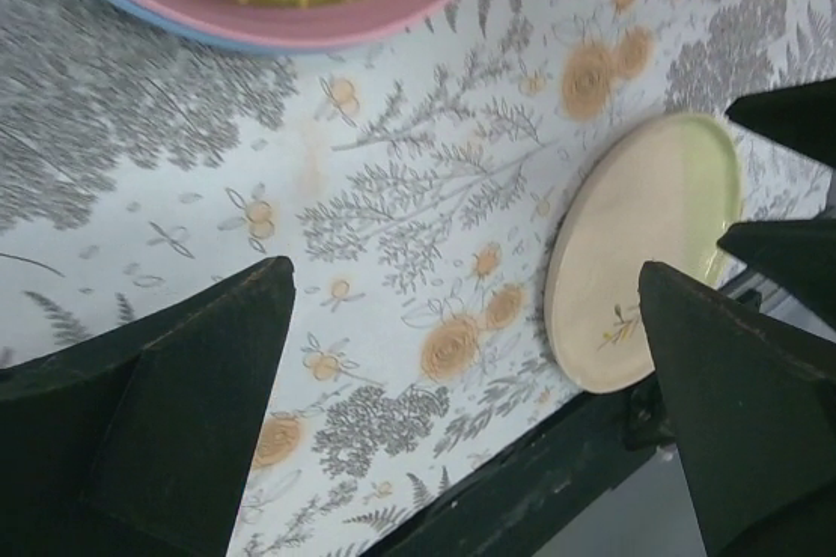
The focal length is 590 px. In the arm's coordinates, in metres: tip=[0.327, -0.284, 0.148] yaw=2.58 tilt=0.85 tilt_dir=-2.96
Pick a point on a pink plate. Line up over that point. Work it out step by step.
Pink plate: pixel (377, 8)
Where the gripper would land: (272, 166)
Error right in the image: about 0.031 m
Error up in the image: about 0.061 m
Image right, in the arm's axes = (cos(yaw), sin(yaw)) = (cos(2.58), sin(2.58)) = (-0.846, 0.533)
Image up, in the arm's axes = (-sin(yaw), cos(yaw)) = (-0.533, -0.846)
Move = error right * image right + error up * image up = 0.031 * (-0.846, 0.533) + 0.061 * (-0.533, -0.846) = (-0.059, -0.035) m
Target = tip + move = (0.327, -0.284) + (-0.059, -0.035) = (0.268, -0.319) m
Distance to move = sqrt((-0.059)^2 + (-0.035)^2) = 0.069 m
Lined up before moving (within 0.02 m)? 0.069 >= 0.02, so no
